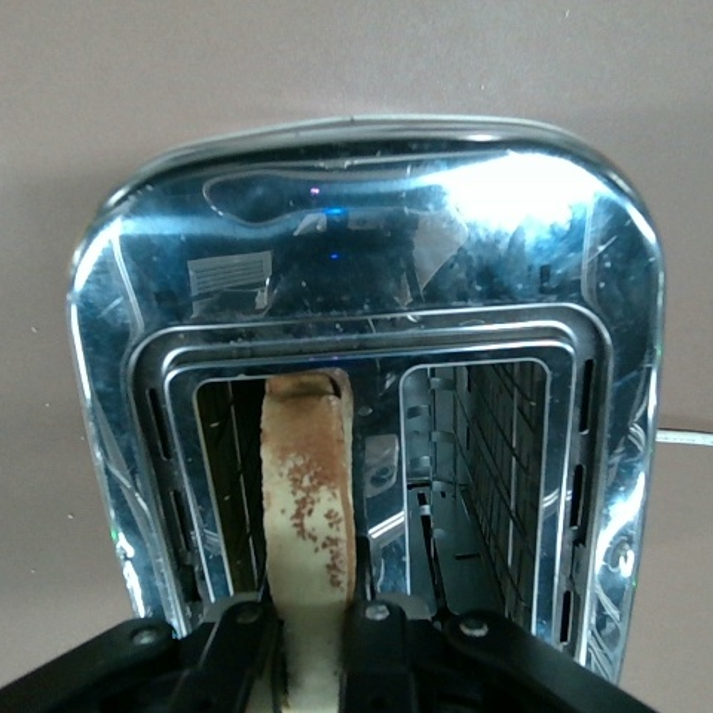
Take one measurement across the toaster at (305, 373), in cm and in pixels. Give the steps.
Actual size ≈ 14.7 cm
Edges: (74, 348), (656, 411)
Apparent size = √((656 - 74)² + (411 - 348)²) = 585 px
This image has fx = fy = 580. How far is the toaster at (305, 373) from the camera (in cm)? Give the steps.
Depth = focal length · actual size / apparent size = 580 · 14.7 / 585 = 14.6 cm
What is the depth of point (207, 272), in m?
0.134
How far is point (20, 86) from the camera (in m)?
0.280
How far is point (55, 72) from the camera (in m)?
0.278
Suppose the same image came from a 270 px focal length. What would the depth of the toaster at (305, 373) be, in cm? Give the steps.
Depth = focal length · actual size / apparent size = 270 · 14.7 / 585 = 6.8 cm
